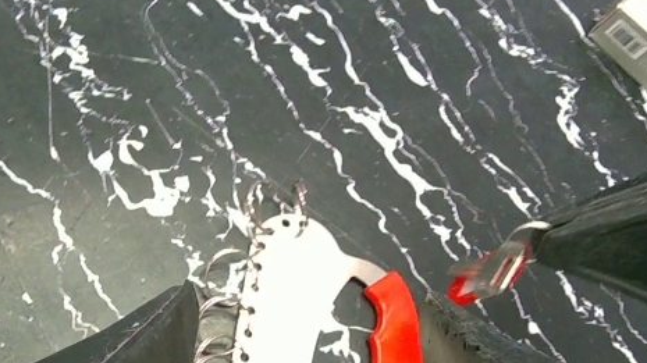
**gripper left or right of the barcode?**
left

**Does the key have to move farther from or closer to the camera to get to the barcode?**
farther

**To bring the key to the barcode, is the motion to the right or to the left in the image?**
right

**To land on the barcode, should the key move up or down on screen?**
up

